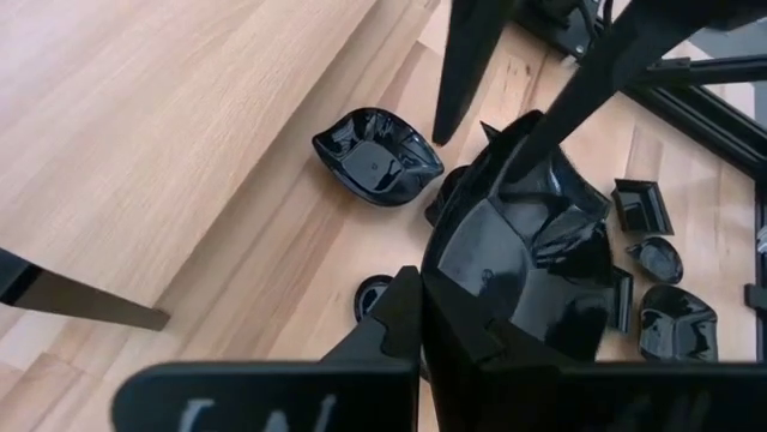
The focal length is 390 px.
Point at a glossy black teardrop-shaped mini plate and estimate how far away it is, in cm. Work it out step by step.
Pixel: (376, 154)
Opposite edges: (344, 116), (414, 196)
Size in the image = √((414 - 344)² + (196 - 116)²) = 106 px
Actual size ≈ 8.6 cm
Distance from the camera = focal length × actual size / size in the image = 390 × 8.6 / 106 = 31.6 cm
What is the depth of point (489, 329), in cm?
6.9
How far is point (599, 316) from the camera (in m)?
0.151
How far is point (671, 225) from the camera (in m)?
0.433
